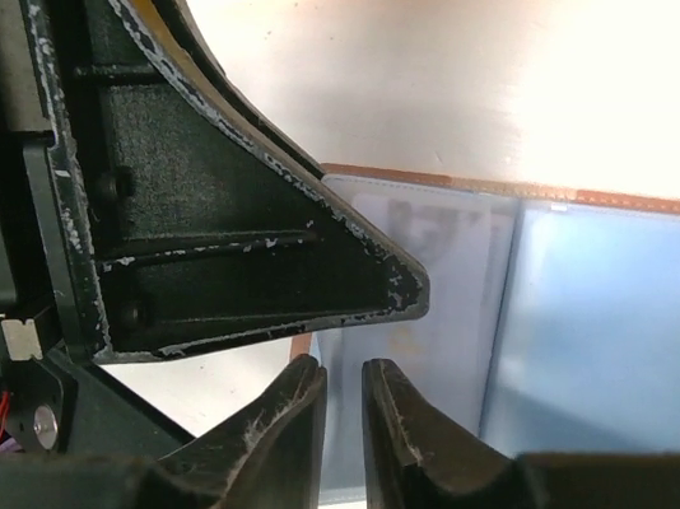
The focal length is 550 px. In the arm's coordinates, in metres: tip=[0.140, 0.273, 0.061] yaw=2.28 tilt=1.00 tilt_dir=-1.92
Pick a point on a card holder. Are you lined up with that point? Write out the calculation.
Card holder: pixel (632, 283)
Where the gripper would land if it went straight down: (412, 355)
Gap right in the image ≈ 0.061 m
Gap up in the image ≈ 0.024 m
Image right, in the arm's axes = (cos(yaw), sin(yaw)) = (cos(2.28), sin(2.28)) = (-0.651, 0.759)
Image up, in the arm's axes = (-sin(yaw), cos(yaw)) = (-0.759, -0.651)
Move = gap right × image right + gap up × image up = 0.061 × (-0.651, 0.759) + 0.024 × (-0.759, -0.651) = (-0.058, 0.031) m
New position = tip + move = (0.140, 0.273) + (-0.058, 0.031) = (0.082, 0.304) m
Distance to move = √((-0.058)² + 0.031²) = 0.066 m
Lined up (within 0.02 m)? 0.066 ≥ 0.02, so no
